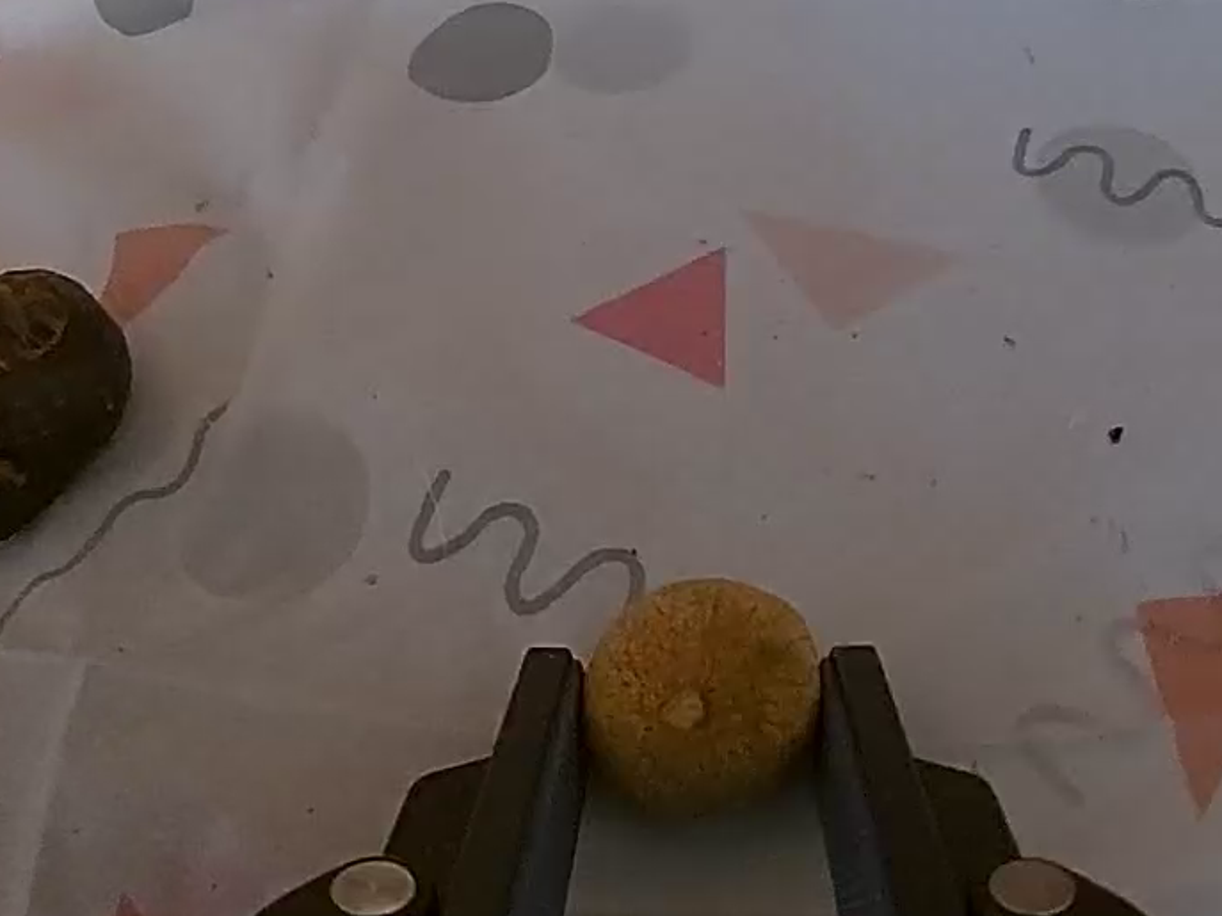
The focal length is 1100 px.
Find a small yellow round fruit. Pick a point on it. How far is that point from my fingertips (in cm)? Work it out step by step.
Where the fingertips would meet: at (706, 689), depth ~ 12.9 cm
Small yellow round fruit: at (701, 719), depth ~ 10.6 cm
Forward = object depth - fingertip depth = 10.6 - 12.9 = -2.3 cm
Right of the fingertips ~ -0.1 cm
Down from the fingertips ~ -0.3 cm
Straight-line distance = sqrt(forward**2 + right**2 + down**2) = sqrt((-2.3)**2 + (-0.1)**2 + (-0.3)**2) = 2.3 cm
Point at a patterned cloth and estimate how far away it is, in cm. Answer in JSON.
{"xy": [899, 141], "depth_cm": 18.8}
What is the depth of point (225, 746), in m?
0.125
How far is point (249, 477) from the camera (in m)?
0.154
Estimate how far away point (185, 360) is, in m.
0.171
